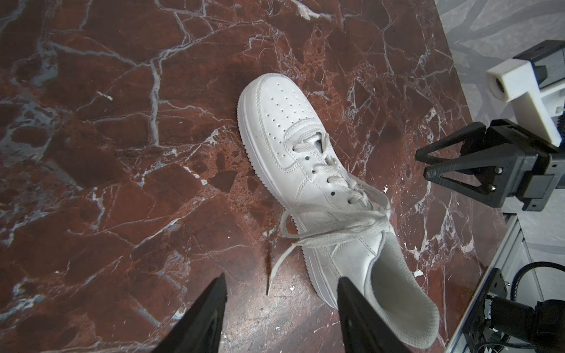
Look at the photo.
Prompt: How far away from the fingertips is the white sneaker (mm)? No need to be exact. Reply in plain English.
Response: The white sneaker is located 99 millimetres from the end effector's fingertips.

